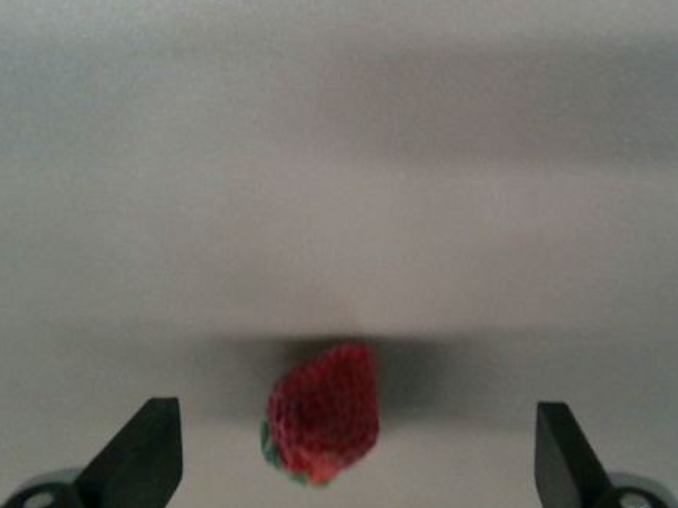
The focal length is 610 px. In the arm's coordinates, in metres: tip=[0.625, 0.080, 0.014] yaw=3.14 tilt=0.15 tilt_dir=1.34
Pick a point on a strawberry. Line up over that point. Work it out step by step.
Strawberry: pixel (323, 415)
Going straight down, the gripper lands at: (364, 415)
Offset right in the picture ≈ -0.010 m
Offset up in the picture ≈ 0.004 m
Picture right, in the arm's axes = (cos(yaw), sin(yaw)) = (cos(3.14), sin(3.14)) = (-1.000, 0.002)
Picture up, in the arm's axes = (-sin(yaw), cos(yaw)) = (-0.002, -1.000)
Move = offset right * picture right + offset up * picture up = -0.010 * (-1.000, 0.002) + 0.004 * (-0.002, -1.000) = (0.010, -0.004) m
Target = tip + move = (0.625, 0.080) + (0.010, -0.004) = (0.635, 0.076) m
Distance to move = sqrt(0.010^2 + (-0.004)^2) = 0.011 m
Already lined up (within 0.02 m)? 0.011 < 0.02, so yes
